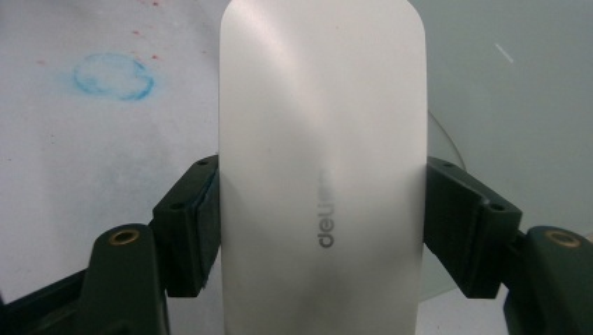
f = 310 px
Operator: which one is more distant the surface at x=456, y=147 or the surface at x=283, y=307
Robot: The surface at x=456, y=147.
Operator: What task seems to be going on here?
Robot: The gripper seems to be using an eraser-like object to wipe marks off a surface.
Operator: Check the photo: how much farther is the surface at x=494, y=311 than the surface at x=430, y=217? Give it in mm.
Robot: 141 millimeters.
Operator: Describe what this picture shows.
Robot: Two dark gripper fingers hold a white, rounded rectangular object with grey lettering, in front of a pale surface with blue and red marks on the left and a smooth grey-green area on the right.
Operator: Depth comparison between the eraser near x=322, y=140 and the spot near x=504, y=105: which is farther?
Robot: The spot near x=504, y=105.
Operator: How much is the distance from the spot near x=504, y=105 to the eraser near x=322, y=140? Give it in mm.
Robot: 110 millimeters.
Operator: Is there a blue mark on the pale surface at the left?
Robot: Yes, a smudgy blue ring.
